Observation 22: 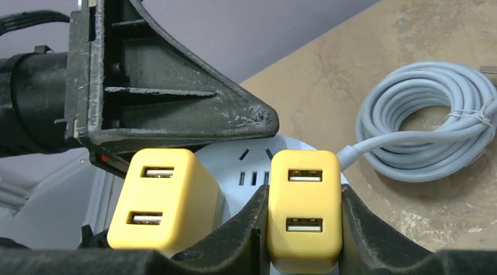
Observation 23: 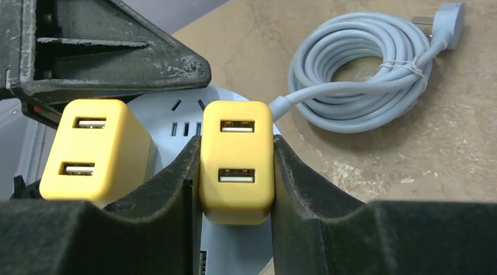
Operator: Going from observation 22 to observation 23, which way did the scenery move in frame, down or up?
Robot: Up
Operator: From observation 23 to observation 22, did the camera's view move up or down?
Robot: Up
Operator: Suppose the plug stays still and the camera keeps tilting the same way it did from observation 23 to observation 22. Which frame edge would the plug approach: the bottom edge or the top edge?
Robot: The bottom edge
